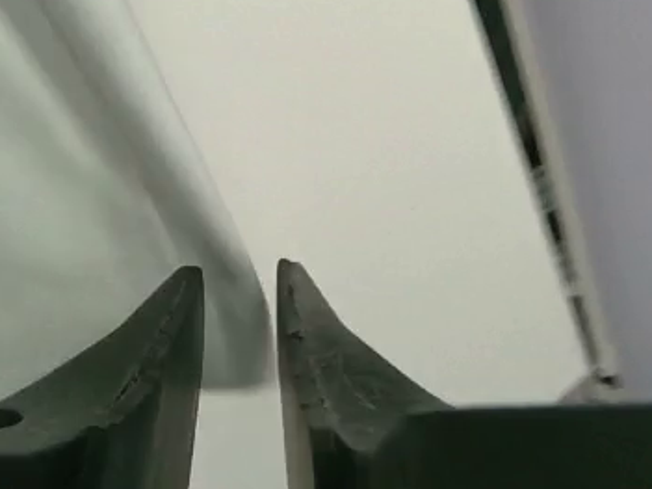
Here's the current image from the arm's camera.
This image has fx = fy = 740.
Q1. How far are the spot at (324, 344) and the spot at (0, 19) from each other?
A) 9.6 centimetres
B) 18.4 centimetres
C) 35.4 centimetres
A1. C

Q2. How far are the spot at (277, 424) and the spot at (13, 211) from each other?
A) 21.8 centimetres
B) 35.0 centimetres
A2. A

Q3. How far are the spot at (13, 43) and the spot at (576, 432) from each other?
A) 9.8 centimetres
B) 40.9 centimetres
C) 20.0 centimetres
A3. B

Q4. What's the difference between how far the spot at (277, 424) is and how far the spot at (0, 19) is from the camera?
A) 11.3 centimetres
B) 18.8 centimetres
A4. A

